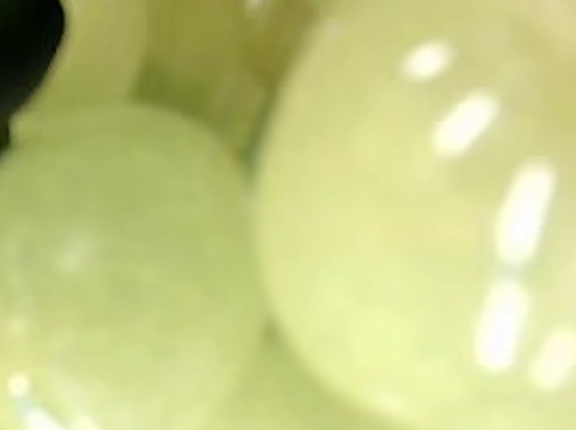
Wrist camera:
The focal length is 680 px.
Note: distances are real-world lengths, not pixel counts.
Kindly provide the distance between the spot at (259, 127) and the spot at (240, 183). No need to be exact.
2 cm
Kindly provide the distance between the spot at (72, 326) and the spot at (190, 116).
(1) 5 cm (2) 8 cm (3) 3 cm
(3) 3 cm
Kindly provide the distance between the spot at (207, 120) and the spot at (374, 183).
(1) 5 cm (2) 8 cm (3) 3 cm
(3) 3 cm
